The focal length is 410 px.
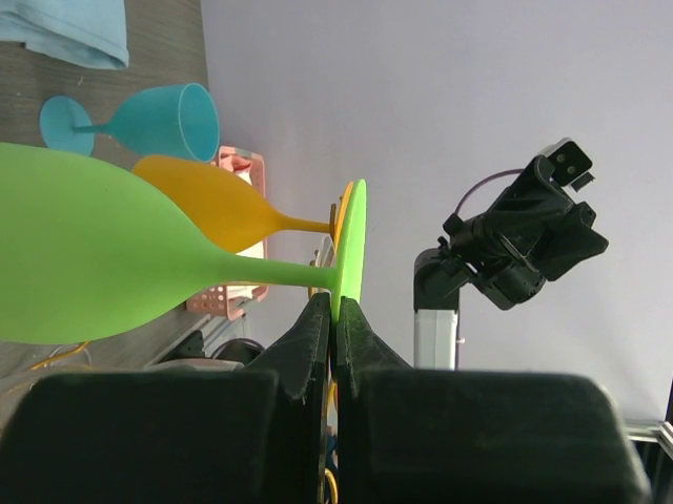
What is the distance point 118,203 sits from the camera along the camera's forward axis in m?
0.144

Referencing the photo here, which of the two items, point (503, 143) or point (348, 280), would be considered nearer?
point (348, 280)

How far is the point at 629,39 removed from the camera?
70.6 centimetres

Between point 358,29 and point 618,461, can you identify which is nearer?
point 618,461

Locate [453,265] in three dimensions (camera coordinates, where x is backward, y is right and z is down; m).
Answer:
(-0.517, 0.147, 0.014)

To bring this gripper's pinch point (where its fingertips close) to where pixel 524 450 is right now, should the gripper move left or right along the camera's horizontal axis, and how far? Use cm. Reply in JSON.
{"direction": "right", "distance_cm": 1.6}

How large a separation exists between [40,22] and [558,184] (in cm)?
55.8

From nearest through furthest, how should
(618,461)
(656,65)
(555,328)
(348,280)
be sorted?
1. (618,461)
2. (348,280)
3. (656,65)
4. (555,328)

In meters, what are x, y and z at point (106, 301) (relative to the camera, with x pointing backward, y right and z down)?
(-0.141, -0.079, 0.017)

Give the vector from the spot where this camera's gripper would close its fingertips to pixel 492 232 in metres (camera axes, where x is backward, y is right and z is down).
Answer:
(-0.271, 0.162, -0.039)

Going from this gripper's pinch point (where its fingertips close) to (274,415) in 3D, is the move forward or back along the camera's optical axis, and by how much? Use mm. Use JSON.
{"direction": "back", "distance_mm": 112}

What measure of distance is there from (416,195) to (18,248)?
76.4 cm

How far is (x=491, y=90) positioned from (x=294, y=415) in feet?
2.750

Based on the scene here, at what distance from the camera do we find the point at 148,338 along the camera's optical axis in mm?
621

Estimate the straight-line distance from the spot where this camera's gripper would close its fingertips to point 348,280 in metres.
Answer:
0.010

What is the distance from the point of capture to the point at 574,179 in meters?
0.463

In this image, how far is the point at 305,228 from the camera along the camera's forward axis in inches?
12.68

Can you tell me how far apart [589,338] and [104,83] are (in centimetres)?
97.0

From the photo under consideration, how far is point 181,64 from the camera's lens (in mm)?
695

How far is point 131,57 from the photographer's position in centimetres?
57.3

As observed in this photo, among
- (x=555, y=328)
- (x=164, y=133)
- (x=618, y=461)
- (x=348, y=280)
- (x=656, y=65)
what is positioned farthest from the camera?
(x=555, y=328)

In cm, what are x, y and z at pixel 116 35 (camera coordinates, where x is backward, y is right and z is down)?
(-47.0, -25.4, -25.3)

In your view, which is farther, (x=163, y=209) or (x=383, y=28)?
(x=383, y=28)

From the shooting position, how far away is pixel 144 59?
1.964ft

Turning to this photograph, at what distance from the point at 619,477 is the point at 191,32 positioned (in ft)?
2.795

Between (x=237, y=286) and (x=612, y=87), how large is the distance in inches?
30.34

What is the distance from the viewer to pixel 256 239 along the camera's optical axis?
327 millimetres
